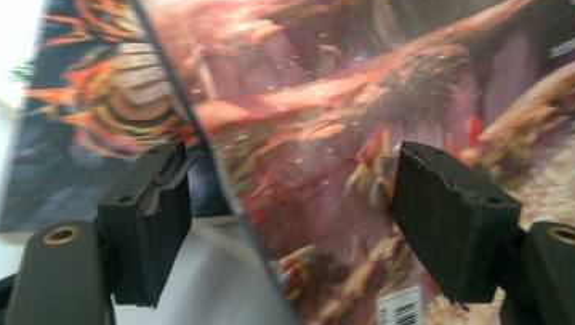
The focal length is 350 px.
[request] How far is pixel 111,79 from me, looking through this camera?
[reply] 0.147 metres
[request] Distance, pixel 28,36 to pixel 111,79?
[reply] 0.081 metres
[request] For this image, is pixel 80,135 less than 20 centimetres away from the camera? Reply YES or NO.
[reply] YES
